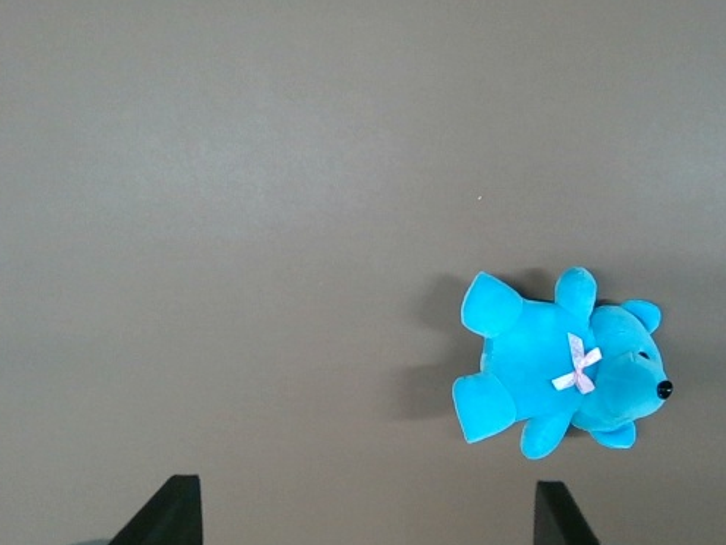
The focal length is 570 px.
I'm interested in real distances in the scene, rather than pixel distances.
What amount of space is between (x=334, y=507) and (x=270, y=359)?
0.170 metres

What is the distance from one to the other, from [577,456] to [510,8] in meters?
0.431

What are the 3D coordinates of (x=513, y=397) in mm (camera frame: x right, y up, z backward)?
(128, -106, -470)

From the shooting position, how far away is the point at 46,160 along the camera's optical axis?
575 mm

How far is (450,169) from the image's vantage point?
0.532 metres

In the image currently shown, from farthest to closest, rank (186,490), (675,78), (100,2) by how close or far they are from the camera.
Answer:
1. (100,2)
2. (675,78)
3. (186,490)

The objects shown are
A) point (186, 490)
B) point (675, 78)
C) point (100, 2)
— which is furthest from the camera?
point (100, 2)

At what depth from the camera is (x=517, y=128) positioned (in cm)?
52.1

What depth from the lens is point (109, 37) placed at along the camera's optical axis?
0.553 metres

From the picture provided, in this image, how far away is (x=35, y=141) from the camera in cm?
57.4

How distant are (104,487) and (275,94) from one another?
44.4cm

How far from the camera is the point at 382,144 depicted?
53.6cm

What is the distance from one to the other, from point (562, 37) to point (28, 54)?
495 millimetres

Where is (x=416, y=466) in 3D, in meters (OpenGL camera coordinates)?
(0.055, -0.198, -0.569)

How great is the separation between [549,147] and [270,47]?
0.897 ft

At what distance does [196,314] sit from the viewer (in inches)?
22.63

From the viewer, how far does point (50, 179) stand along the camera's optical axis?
1.893 feet

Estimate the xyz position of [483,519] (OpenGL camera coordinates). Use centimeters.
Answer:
(12.5, -25.6, -56.9)

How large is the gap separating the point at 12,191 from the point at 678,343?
667 millimetres

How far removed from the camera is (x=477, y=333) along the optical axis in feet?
1.809

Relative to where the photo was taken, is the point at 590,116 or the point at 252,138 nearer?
the point at 590,116

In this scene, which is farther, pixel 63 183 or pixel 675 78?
pixel 63 183
